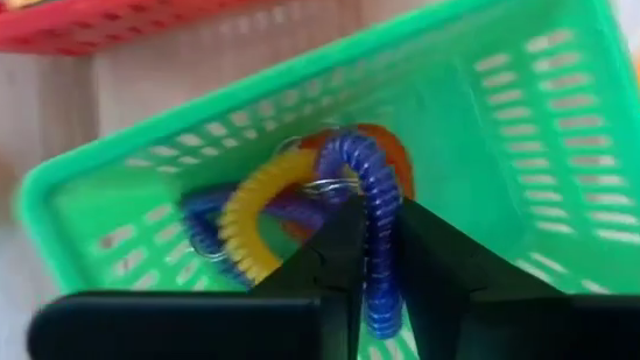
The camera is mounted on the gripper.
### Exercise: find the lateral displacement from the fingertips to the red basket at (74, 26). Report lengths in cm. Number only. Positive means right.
-7.1

